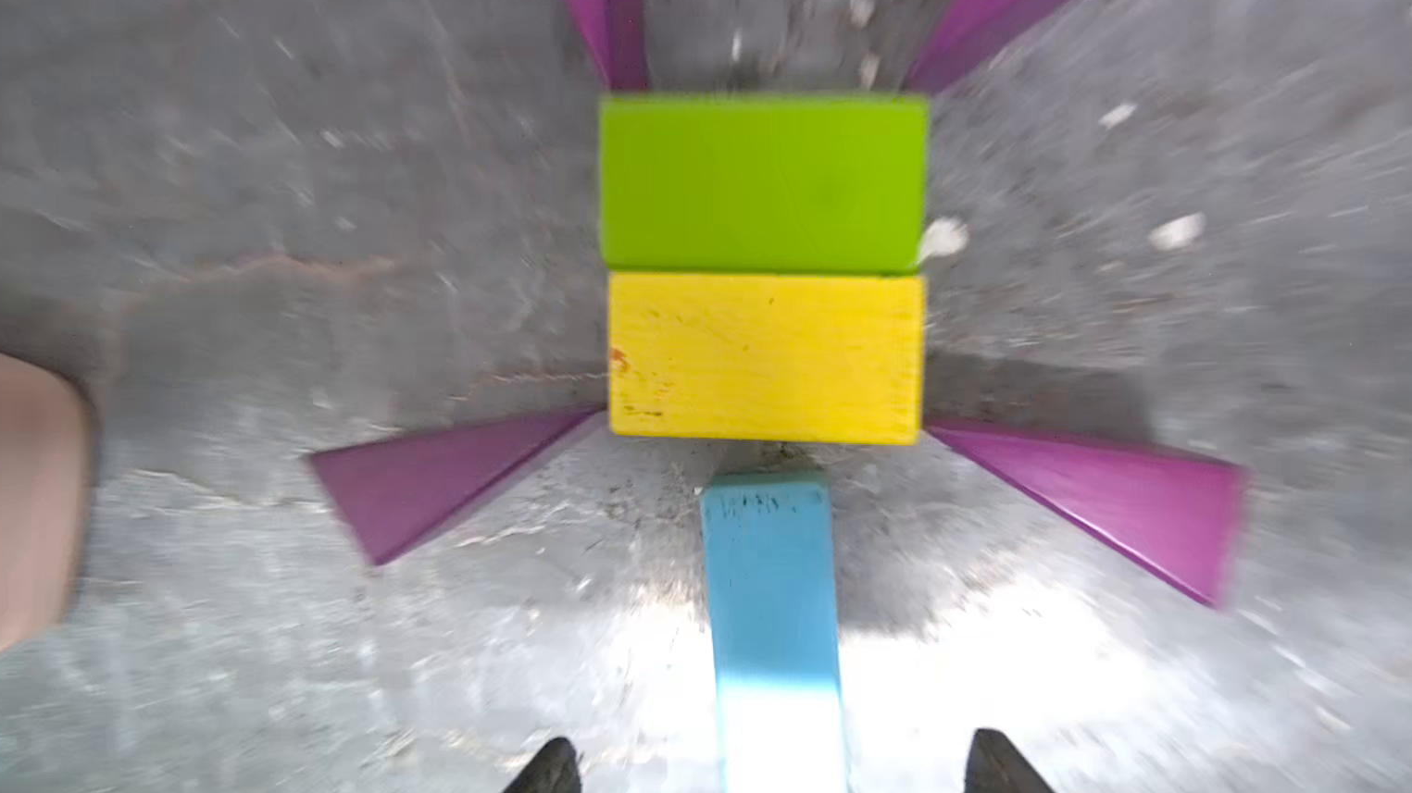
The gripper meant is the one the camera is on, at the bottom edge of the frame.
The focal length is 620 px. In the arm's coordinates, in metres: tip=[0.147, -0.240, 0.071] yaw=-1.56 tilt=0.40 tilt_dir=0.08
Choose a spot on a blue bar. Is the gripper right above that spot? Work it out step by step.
Blue bar: at (778, 667)
Spot straight below the gripper: (775, 654)
Offset right in the image ≈ 0.001 m
Offset up in the image ≈ -0.003 m
Image right, in the arm's axes = (cos(yaw), sin(yaw)) = (cos(-1.56), sin(-1.56)) = (0.011, -1.000)
Image up, in the arm's axes = (-sin(yaw), cos(yaw)) = (1.000, 0.011)
Move = offset right * image right + offset up * image up = 0.001 * (0.011, -1.000) + (-0.003) * (1.000, 0.011) = (-0.003, -0.001) m
New position = tip + move = (0.147, -0.240) + (-0.003, -0.001) = (0.144, -0.241) m
Length of the move = sqrt((-0.003)^2 + (-0.001)^2) = 0.003 m
Lined up (within 0.02 m)? 0.003 < 0.02, so yes
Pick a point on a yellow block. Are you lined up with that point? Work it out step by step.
Yellow block: at (762, 353)
Spot straight below the gripper: (775, 654)
Offset right in the image ≈ -0.001 m
Offset up in the image ≈ 0.062 m
Image right, in the arm's axes = (cos(yaw), sin(yaw)) = (cos(-1.56), sin(-1.56)) = (0.011, -1.000)
Image up, in the arm's axes = (-sin(yaw), cos(yaw)) = (1.000, 0.011)
Move = offset right * image right + offset up * image up = -0.001 * (0.011, -1.000) + 0.062 * (1.000, 0.011) = (0.062, 0.002) m
New position = tip + move = (0.147, -0.240) + (0.062, 0.002) = (0.209, -0.238) m
Length of the move = sqrt(0.062^2 + 0.002^2) = 0.062 m
Lined up (within 0.02 m)? 0.062 >= 0.02, so no
